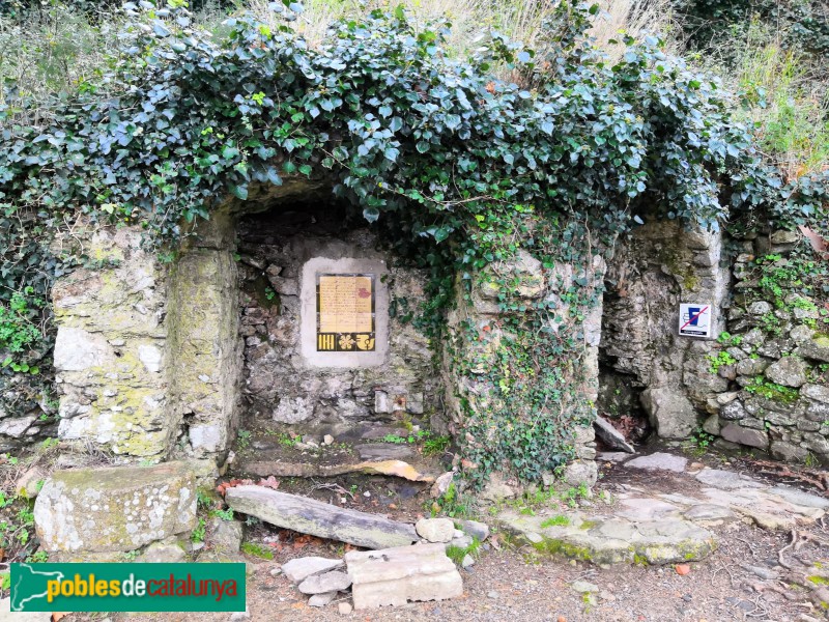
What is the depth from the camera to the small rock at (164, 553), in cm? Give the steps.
Opposite edges: (136, 560), (186, 560)
True size across the line of sight: about 28.1 cm
Size in the image = 186 - 136 = 50 px
Focal length: about 510 px
Distance = focal length * true size / size in the image = 510 * 28.1 / 50 = 286.6 cm
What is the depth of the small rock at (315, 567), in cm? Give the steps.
Opposite edges: (287, 578), (341, 559)
True size across the line of sight: about 34.3 cm
Size in the image = sqrt((341 - 287)^2 + (578 - 559)^2) = 57 px
Distance = focal length * true size / size in the image = 510 * 34.3 / 57 = 306.9 cm
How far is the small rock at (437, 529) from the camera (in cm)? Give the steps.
Opposite edges: (415, 530), (455, 530)
True size across the line of sight: about 25.4 cm
Size in the image = 455 - 415 = 40 px
Distance = focal length * true size / size in the image = 510 * 25.4 / 40 = 323.9 cm
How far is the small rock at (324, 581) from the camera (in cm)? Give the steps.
Opposite edges: (298, 586), (350, 578)
True size across the line of sight: about 29.7 cm
Size in the image = sqrt((350 - 298)^2 + (586 - 578)^2) = 53 px
Distance = focal length * true size / size in the image = 510 * 29.7 / 53 = 285.8 cm
